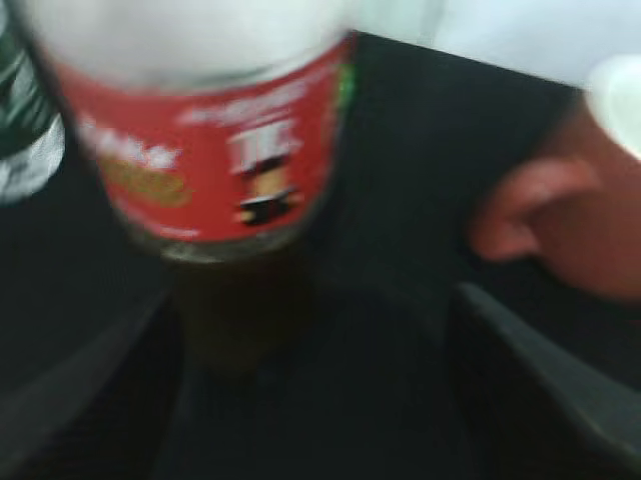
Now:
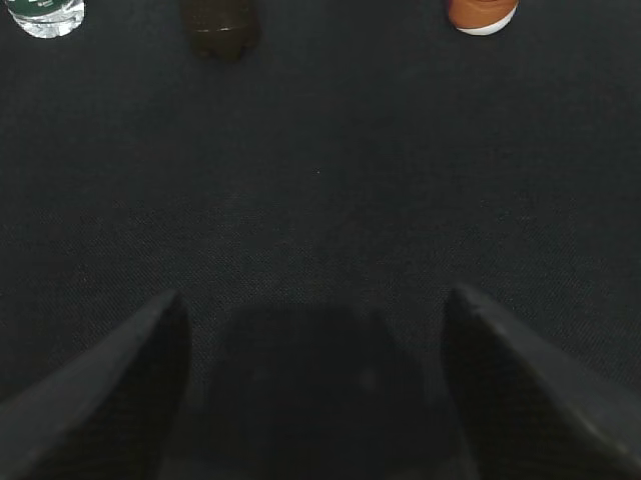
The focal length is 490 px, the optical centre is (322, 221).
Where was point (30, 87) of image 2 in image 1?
out of view
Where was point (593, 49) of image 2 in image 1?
out of view
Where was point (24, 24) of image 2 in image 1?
out of view
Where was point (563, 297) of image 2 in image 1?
out of view
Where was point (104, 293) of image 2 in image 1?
out of view
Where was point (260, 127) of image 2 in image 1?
out of view
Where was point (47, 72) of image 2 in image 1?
out of view
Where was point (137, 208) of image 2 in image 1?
out of view
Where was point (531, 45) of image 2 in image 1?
out of view
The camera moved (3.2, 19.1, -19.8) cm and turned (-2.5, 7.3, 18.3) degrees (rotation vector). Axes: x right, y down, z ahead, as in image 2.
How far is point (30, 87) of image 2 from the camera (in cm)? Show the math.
Match in image 1: out of view, so can't triangulate
Depth ≈ 37.3 cm
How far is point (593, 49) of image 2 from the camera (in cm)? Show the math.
Match in image 1: out of view, so can't triangulate
Depth ≈ 36.1 cm
